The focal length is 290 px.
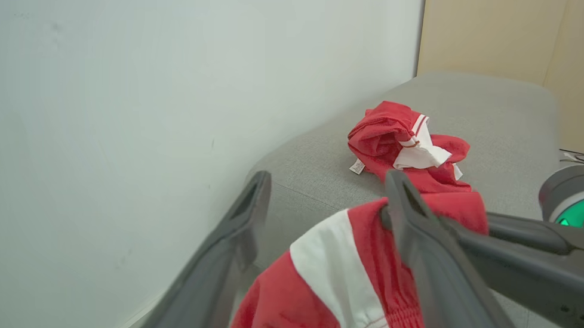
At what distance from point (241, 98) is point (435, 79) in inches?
27.29

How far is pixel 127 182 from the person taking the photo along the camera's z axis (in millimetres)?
520

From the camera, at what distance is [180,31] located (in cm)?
52.7

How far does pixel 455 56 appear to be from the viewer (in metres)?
1.084

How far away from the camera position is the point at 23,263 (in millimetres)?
429

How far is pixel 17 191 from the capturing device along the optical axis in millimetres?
408

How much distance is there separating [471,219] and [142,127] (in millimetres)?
521

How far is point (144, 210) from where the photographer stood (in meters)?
0.555

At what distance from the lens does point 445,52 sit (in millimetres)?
1099

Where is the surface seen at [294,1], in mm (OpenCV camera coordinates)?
(6, -388, 704)

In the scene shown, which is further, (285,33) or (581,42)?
(581,42)

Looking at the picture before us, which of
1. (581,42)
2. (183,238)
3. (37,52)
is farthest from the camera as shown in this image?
(581,42)

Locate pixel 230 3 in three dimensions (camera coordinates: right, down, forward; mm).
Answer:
(-119, -311, 585)

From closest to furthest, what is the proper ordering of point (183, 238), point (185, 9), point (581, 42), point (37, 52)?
point (37, 52)
point (185, 9)
point (183, 238)
point (581, 42)

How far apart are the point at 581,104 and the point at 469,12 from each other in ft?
1.710

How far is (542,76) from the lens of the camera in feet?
3.112

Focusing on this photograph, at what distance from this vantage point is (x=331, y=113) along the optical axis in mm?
960

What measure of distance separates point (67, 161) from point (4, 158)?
0.069m

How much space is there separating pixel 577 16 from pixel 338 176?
1045 mm

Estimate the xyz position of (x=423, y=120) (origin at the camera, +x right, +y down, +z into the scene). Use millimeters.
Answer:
(221, -74, 473)

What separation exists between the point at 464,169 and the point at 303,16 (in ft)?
1.759

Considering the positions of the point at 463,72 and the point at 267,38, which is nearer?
the point at 267,38
